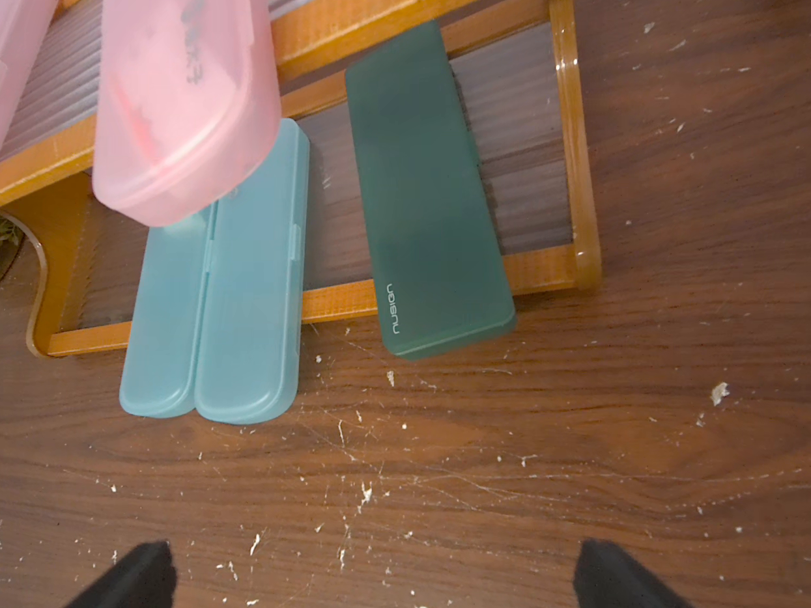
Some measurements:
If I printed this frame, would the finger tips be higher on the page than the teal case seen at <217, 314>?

no

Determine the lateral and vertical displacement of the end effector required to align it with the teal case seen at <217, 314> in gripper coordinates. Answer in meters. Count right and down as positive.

-0.10, 0.05

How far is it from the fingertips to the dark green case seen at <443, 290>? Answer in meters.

0.15

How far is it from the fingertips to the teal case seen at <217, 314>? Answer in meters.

0.24

